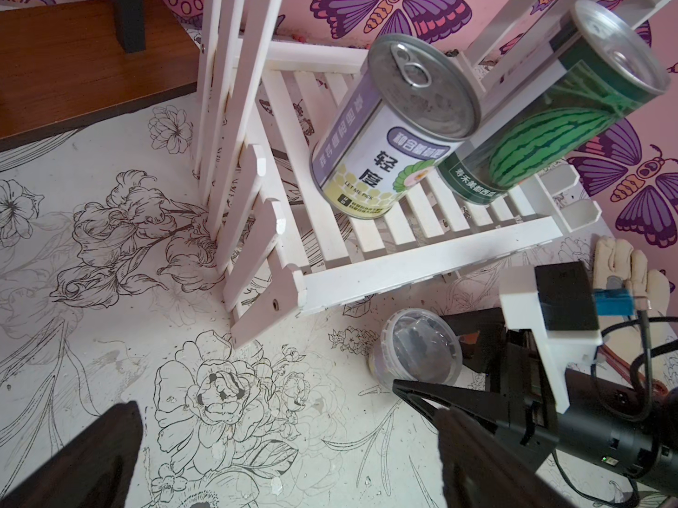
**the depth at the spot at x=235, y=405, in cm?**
About 27.1 centimetres

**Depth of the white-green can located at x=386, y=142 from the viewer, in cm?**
About 17.7 centimetres

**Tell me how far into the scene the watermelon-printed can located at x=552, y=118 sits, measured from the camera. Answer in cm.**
About 22.7 centimetres

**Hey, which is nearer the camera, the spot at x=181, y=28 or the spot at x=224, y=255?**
The spot at x=224, y=255

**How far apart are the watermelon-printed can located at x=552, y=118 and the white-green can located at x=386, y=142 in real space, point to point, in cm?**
About 12.5 centimetres

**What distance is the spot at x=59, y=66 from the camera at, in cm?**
About 28.3 centimetres

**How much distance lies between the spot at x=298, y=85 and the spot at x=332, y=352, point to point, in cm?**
About 24.2 centimetres

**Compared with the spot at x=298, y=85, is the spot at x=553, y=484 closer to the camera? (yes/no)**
No

